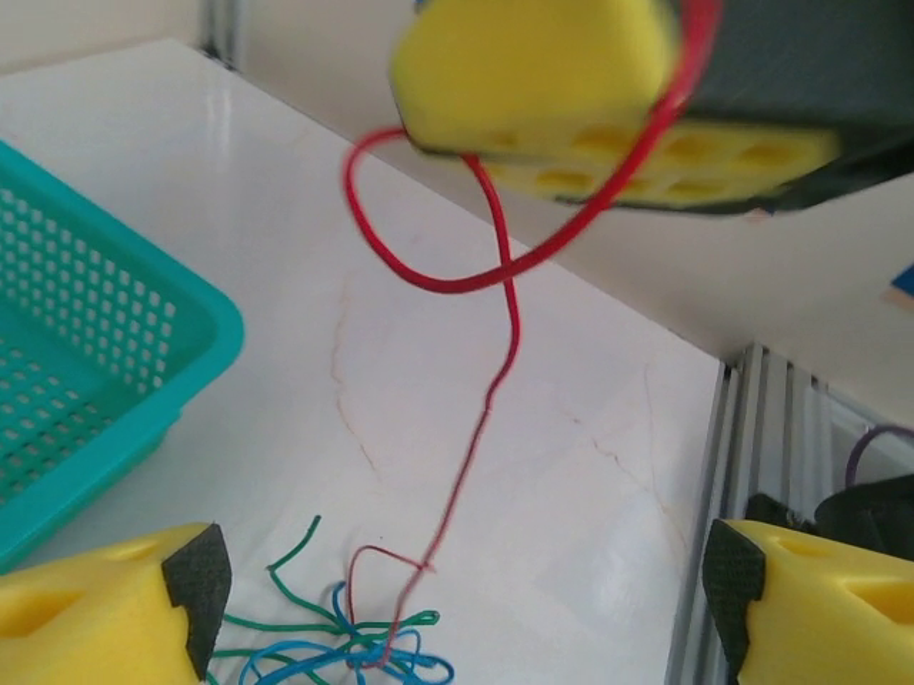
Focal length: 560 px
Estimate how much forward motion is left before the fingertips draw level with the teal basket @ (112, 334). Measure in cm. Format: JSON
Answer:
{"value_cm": 21.9}
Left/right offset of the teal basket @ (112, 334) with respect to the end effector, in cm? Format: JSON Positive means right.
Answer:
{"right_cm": -20.2}
